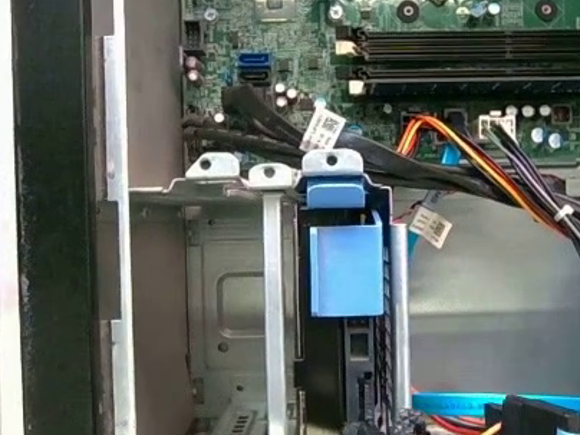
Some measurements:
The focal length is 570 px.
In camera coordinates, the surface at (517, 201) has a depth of 24.6 cm.
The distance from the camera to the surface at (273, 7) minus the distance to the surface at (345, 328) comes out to 13.8 cm.
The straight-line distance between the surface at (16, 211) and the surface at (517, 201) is 19.5 cm.
